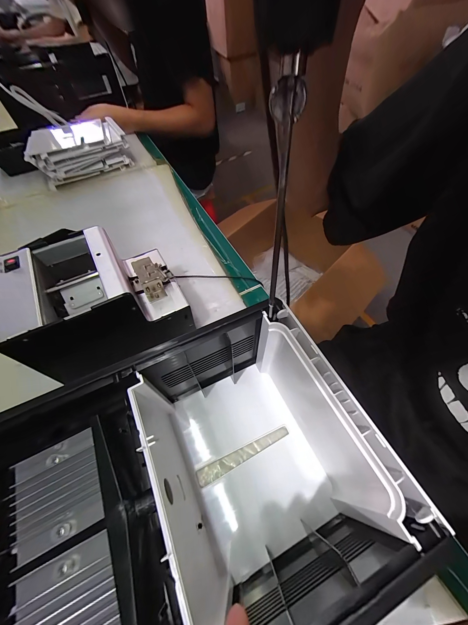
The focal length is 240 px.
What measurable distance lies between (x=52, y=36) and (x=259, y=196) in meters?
1.708

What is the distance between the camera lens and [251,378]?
33.4 cm

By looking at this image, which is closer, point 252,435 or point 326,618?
point 326,618

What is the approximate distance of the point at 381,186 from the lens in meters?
0.240

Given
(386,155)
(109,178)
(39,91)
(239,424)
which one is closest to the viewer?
(386,155)

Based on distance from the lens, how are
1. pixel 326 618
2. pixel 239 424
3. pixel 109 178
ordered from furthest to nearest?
1. pixel 109 178
2. pixel 239 424
3. pixel 326 618

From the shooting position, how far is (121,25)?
0.972 meters

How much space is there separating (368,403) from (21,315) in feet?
1.452

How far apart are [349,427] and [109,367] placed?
0.199 m

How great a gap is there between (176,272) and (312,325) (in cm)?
52.5

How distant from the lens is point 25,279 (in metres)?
0.262

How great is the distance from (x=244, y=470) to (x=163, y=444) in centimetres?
10.0

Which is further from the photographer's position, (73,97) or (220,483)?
(73,97)

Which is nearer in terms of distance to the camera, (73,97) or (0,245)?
(0,245)

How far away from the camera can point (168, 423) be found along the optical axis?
30.5 cm

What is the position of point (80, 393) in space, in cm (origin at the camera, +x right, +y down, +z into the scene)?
(-12.6, 6.6, 20.1)

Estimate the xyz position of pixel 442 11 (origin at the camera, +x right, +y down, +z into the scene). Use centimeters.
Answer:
(90.3, -130.1, 105.6)

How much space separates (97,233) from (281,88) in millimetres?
258

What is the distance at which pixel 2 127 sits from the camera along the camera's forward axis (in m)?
0.777

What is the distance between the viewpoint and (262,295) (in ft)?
1.387

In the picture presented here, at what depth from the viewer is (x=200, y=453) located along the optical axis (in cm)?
28.7

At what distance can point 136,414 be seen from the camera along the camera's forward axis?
198 millimetres

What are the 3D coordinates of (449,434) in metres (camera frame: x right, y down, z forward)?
(0.235, 0.133, 0.266)
